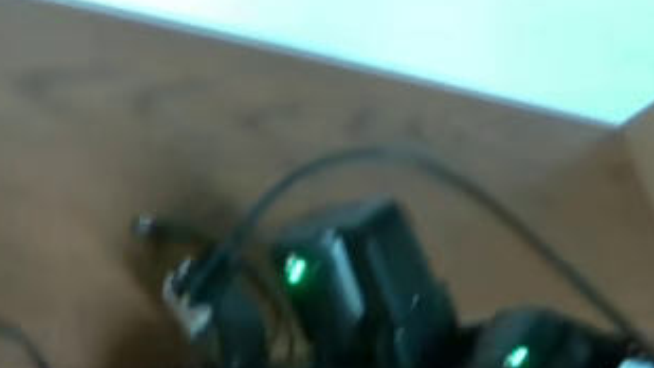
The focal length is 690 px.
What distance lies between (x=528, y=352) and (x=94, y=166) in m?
0.364

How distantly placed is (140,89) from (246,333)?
0.278 meters

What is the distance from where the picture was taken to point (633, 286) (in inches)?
36.00

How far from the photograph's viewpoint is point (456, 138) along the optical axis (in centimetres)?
84.8

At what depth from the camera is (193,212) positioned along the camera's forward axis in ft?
1.850

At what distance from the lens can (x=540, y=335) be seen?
1.025 ft

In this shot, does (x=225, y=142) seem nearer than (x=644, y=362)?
No

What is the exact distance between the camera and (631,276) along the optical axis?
923mm

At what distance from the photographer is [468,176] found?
2.702 feet

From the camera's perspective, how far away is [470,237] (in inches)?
30.19

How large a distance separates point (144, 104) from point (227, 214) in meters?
0.120

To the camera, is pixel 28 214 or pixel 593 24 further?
pixel 593 24

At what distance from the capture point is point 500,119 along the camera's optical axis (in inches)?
36.64

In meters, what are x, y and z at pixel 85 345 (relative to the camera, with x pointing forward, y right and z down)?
(0.453, -0.166, 0.111)

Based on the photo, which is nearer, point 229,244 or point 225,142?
point 229,244

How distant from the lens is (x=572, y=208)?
0.925 meters

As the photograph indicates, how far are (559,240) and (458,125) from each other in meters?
0.188

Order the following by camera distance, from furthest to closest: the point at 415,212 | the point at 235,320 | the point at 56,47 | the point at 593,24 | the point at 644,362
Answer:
the point at 593,24 > the point at 415,212 > the point at 56,47 > the point at 235,320 > the point at 644,362

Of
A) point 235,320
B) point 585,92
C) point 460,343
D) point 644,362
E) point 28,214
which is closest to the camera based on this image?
point 644,362

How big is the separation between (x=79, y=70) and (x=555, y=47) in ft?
1.908

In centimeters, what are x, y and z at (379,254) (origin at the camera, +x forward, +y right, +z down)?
(31.5, 2.4, 3.3)

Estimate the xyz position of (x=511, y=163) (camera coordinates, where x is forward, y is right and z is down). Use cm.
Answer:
(89.3, 22.9, -2.3)

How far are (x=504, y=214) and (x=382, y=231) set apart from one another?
0.538m
